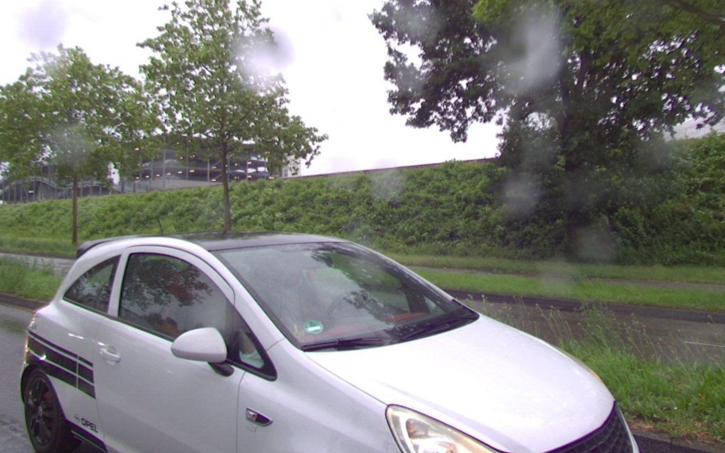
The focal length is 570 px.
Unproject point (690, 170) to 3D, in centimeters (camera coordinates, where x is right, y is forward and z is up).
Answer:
(1312, 2281, 219)

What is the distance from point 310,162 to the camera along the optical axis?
25401mm

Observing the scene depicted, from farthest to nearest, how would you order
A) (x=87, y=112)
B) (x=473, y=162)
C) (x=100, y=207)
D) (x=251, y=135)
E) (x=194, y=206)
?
(x=100, y=207) → (x=194, y=206) → (x=473, y=162) → (x=87, y=112) → (x=251, y=135)

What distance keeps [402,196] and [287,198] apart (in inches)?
376

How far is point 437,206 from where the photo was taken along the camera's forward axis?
33.9 metres

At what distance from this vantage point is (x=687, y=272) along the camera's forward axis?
19.8 m

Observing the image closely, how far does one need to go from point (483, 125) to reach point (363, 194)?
700 inches

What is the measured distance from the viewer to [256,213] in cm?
4512

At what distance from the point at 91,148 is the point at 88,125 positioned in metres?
1.98

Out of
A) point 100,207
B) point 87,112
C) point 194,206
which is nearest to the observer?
point 87,112

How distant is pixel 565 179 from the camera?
23.2 meters

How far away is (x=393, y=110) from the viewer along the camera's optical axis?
24859mm

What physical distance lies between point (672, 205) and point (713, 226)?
238 cm

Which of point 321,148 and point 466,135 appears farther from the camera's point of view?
point 321,148

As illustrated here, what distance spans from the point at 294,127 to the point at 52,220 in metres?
65.0

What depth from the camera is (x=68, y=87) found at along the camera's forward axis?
100ft

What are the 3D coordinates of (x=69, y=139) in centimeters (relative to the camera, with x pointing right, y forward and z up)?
(-1696, 3323, 491)

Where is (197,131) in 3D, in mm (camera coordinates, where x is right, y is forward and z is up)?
(-6548, 22788, 3687)

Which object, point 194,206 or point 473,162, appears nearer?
point 473,162

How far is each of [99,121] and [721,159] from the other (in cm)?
3206

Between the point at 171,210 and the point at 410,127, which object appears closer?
the point at 410,127

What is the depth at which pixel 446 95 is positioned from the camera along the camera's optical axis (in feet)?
85.2

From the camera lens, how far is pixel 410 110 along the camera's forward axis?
24364 millimetres
